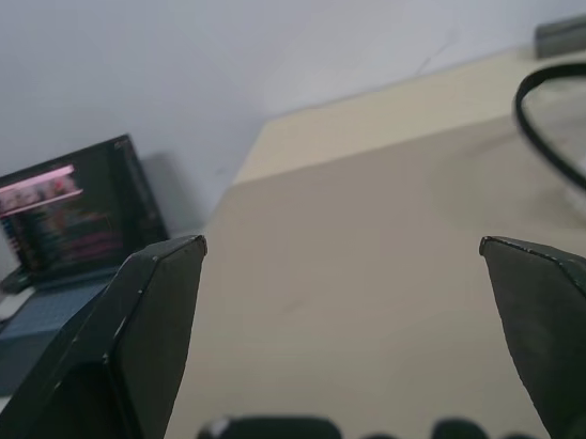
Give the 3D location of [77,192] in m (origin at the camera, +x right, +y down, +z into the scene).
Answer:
(-0.398, -0.050, 0.786)

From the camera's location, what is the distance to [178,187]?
843 millimetres

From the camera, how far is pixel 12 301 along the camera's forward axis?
92.7 centimetres

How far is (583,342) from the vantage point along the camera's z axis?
0.066 m

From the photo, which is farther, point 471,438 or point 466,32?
point 466,32

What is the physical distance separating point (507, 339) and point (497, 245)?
0.022m

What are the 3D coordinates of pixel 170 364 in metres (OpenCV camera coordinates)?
(-0.022, 0.027, 0.078)

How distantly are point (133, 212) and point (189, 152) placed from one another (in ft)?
0.497

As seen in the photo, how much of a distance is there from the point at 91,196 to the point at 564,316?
82.7 cm

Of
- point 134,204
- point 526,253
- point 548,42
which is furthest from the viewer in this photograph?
point 134,204

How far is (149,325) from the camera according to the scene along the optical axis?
0.229ft

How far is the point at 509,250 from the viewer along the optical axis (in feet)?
0.298

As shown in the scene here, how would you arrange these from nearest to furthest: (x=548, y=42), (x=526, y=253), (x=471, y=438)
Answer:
(x=471, y=438) → (x=526, y=253) → (x=548, y=42)

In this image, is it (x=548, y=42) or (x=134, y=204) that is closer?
(x=548, y=42)

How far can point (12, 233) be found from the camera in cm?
84.8

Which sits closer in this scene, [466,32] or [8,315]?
[466,32]

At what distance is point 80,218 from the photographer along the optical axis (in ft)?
2.650

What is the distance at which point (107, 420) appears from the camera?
0.062 meters

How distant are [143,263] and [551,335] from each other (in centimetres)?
7.5

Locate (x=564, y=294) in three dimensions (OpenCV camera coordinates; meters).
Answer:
(0.048, 0.013, 0.071)

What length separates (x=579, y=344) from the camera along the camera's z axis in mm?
67

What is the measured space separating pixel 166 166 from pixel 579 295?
81.9 cm

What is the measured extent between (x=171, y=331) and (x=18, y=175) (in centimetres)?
86.9
